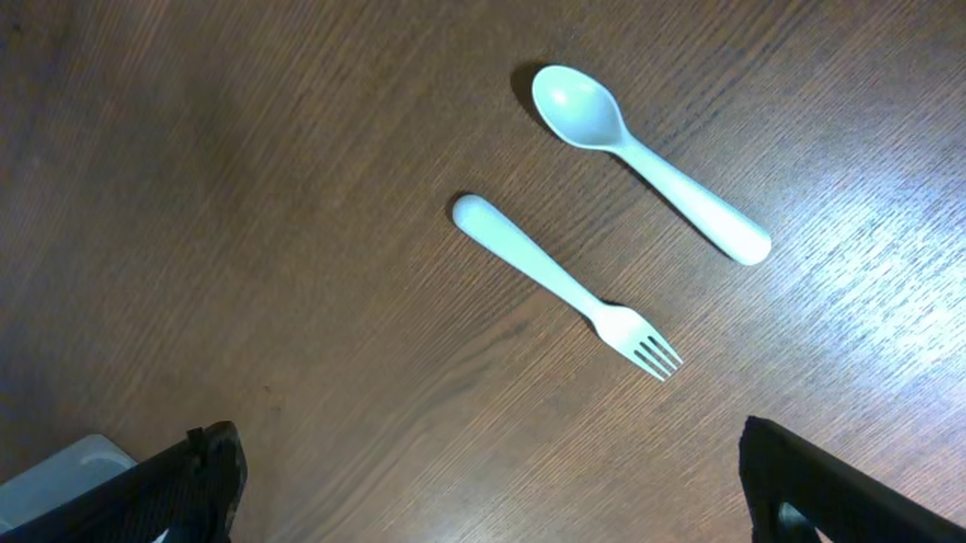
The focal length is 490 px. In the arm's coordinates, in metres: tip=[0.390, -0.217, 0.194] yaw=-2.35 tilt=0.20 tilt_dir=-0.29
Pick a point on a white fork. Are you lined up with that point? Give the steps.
White fork: at (559, 279)
Going straight down, the gripper lands at: (513, 247)
Gap right in the picture ≈ 0.027 m
Gap up in the picture ≈ -0.019 m
Picture right, in the arm's axes = (cos(yaw), sin(yaw)) = (cos(-2.35), sin(-2.35)) = (-0.703, -0.711)
Picture up, in the arm's axes = (-sin(yaw), cos(yaw)) = (0.711, -0.703)
Move = gap right × picture right + gap up × picture up = 0.027 × (-0.703, -0.711) + (-0.019) × (0.711, -0.703) = (-0.032, -0.006) m
Target = tip + move = (0.390, -0.217) + (-0.032, -0.006) = (0.358, -0.223) m
Length of the move = √((-0.032)² + (-0.006)²) = 0.033 m
Lined up (within 0.02 m)? 0.033 ≥ 0.02, so no
